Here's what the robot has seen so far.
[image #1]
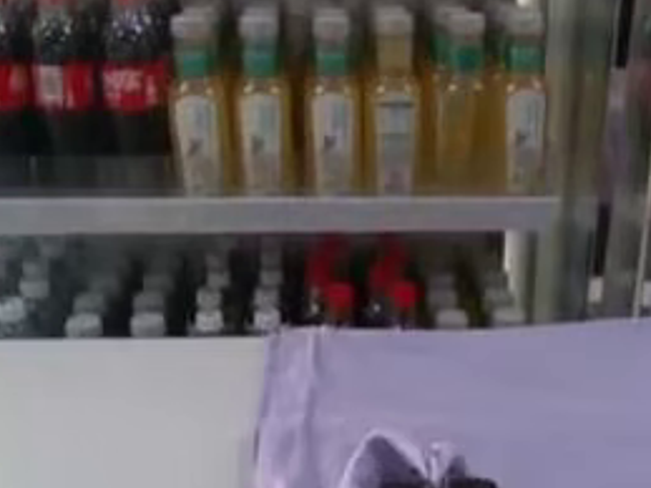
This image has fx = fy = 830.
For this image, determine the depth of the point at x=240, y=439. 33.7 cm.
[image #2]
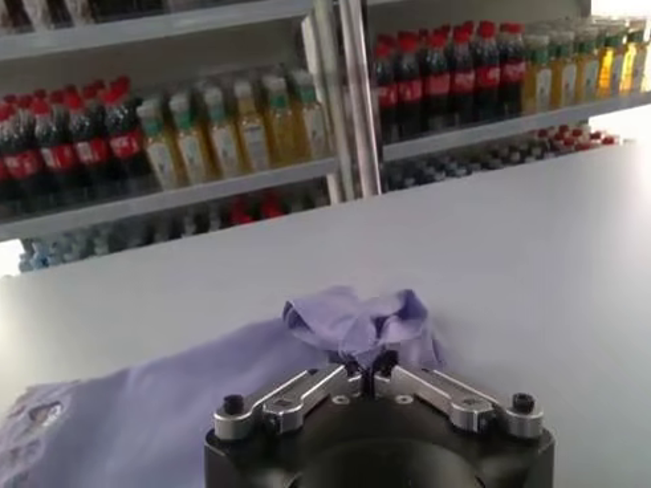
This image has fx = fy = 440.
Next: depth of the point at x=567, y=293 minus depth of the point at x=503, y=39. -74.9 cm.
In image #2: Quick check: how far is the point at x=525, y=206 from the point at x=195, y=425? 41.3 cm.
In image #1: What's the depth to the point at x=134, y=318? 100.8 cm.
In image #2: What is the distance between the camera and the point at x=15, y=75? 118.7 cm.
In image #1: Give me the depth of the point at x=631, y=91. 80.8 cm.
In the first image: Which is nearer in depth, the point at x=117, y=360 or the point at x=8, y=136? The point at x=117, y=360.
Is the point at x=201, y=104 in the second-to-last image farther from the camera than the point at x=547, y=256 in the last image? Yes.
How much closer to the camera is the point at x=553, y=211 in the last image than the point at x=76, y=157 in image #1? 47.0 cm.
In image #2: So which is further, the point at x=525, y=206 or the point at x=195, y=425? The point at x=525, y=206.
